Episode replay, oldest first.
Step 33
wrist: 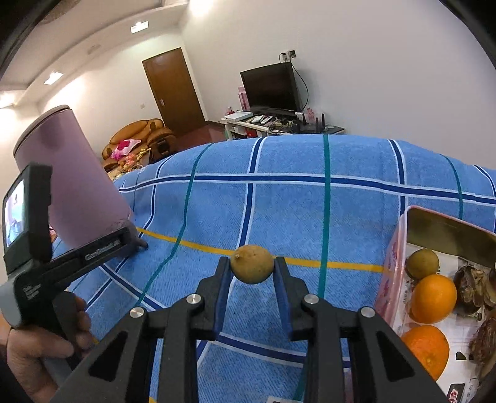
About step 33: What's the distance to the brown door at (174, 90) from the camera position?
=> Roughly 326 centimeters
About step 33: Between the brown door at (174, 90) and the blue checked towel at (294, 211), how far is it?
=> Roughly 443 centimeters
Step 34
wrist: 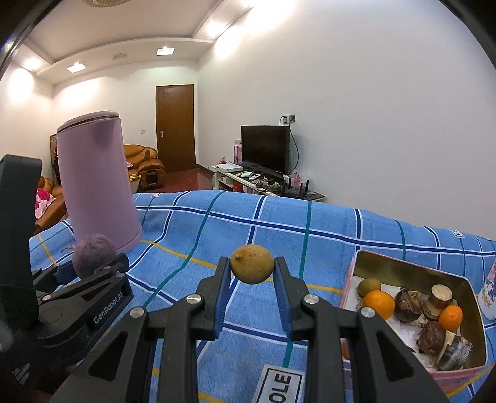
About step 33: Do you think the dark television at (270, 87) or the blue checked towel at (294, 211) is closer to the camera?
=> The blue checked towel
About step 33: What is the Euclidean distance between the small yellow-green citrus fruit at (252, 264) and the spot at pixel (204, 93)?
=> Roughly 414 centimeters
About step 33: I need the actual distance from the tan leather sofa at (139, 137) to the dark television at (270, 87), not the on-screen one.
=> Roughly 267 centimeters
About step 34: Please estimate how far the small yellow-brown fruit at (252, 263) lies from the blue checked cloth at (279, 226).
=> Roughly 17 centimeters
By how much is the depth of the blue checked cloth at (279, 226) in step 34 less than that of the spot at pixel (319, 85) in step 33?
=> 89 centimeters
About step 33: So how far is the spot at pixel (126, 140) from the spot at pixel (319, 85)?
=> Roughly 317 centimeters
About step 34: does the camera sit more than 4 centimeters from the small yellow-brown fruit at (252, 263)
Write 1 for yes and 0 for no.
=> 1
